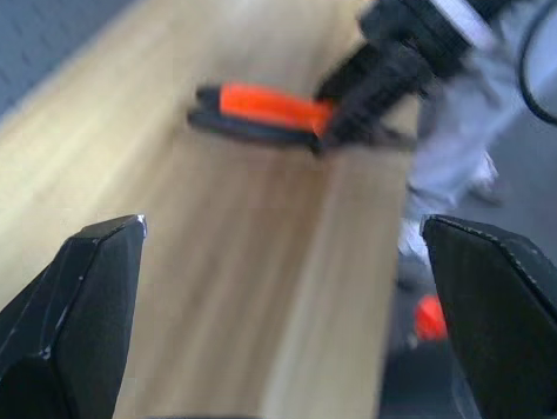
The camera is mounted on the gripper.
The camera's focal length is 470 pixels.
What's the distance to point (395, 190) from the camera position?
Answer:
14.1 in
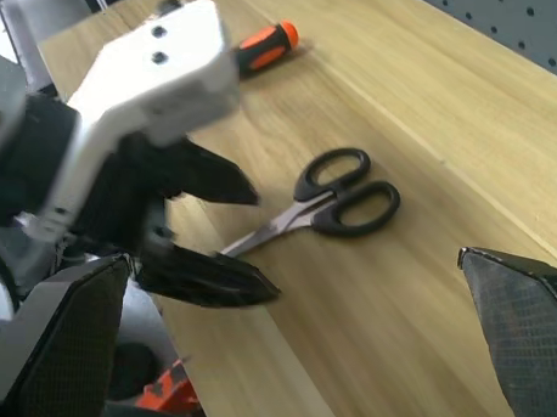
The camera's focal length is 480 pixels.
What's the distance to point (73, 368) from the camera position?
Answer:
2.8 in
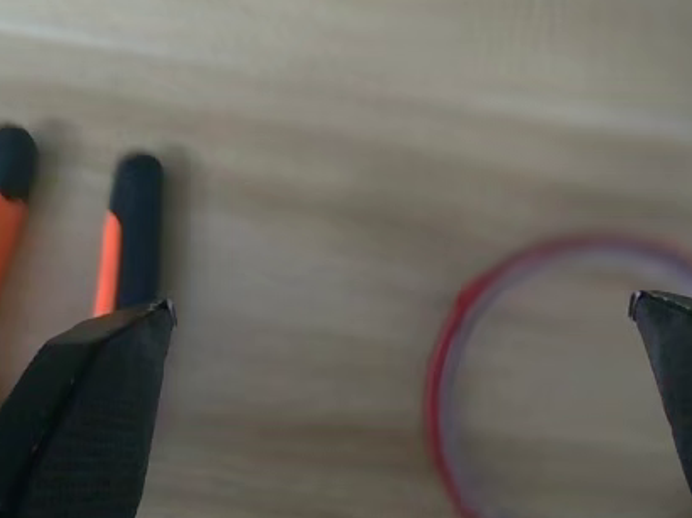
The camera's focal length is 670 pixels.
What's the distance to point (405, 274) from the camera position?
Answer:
6.3 in
